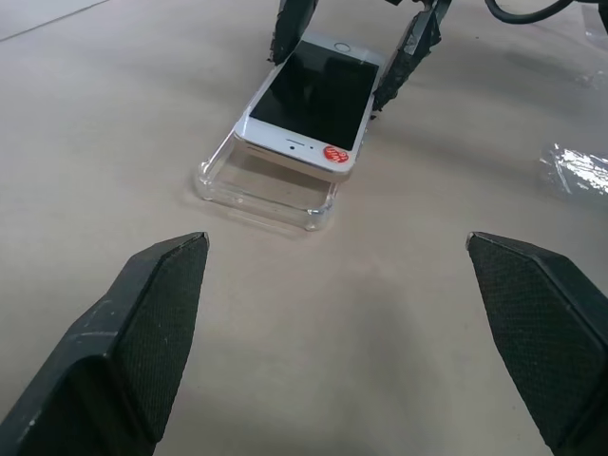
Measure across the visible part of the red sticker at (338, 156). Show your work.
True size ~ 1.1 cm
Endpoints: (323, 150), (347, 160)
Size in pixels = sqrt((347 - 323)**2 + (160 - 150)**2) = 26 px
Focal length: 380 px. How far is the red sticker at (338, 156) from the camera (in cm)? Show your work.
Depth = focal length * true size / size in pixels = 380 * 1.1 / 26 = 16.1 cm
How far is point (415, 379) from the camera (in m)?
0.11
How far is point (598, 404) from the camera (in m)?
0.06
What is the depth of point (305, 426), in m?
0.10
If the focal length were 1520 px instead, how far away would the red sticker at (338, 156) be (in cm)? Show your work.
Depth = focal length * true size / size in pixels = 1520 * 1.1 / 26 = 64.3 cm
